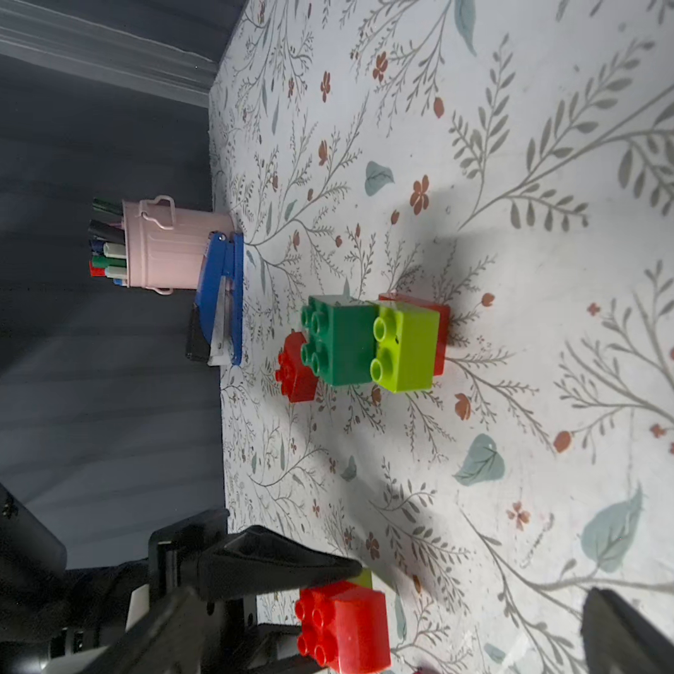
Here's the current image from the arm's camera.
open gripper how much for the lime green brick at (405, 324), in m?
Maybe 0.025 metres.
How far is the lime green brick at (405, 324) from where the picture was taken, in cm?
16.7 centimetres from the camera.
